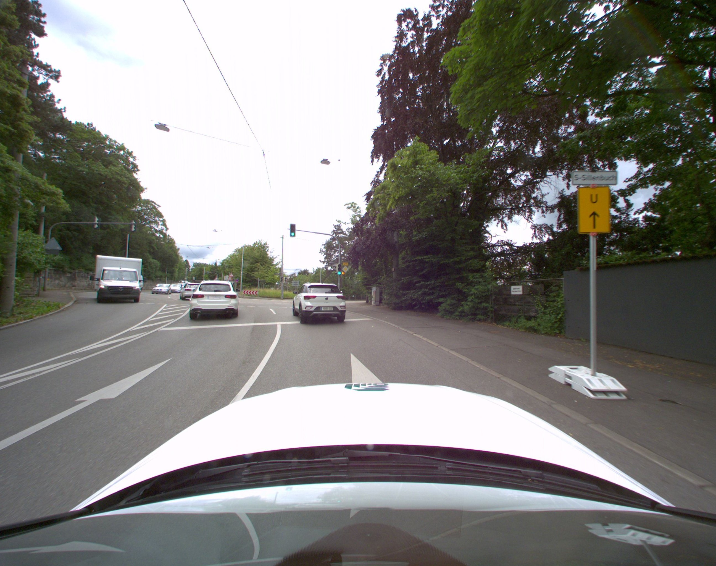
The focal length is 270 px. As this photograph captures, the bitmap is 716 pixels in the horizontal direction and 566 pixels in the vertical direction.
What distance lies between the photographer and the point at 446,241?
13.1m

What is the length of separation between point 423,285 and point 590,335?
720 cm

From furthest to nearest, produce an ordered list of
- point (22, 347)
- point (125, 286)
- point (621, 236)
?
point (125, 286)
point (621, 236)
point (22, 347)

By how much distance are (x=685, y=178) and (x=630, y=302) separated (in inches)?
101

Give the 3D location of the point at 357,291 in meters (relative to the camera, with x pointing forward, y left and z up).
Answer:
(56.63, 1.28, -2.17)

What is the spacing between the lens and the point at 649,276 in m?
5.63

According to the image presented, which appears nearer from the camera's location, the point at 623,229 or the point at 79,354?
the point at 79,354

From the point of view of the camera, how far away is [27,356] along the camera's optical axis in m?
6.04

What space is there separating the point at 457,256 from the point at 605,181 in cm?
816

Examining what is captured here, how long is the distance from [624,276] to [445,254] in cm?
825

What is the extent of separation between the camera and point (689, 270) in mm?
5016

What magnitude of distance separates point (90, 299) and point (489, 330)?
83.4ft

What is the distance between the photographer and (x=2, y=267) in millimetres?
9506

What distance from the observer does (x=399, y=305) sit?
15.5 metres

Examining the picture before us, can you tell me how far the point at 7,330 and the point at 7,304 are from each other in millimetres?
2227

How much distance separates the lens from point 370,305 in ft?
65.4

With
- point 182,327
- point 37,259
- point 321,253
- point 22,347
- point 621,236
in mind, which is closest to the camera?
point 22,347

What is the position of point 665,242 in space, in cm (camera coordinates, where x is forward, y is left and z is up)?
(1138, -1283, 164)

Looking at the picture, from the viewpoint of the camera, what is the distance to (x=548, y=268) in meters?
10.6

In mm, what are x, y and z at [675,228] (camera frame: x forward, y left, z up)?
(9059, -10563, 1779)

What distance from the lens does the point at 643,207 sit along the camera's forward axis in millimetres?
10543

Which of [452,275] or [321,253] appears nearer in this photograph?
[452,275]

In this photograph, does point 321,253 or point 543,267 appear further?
point 321,253
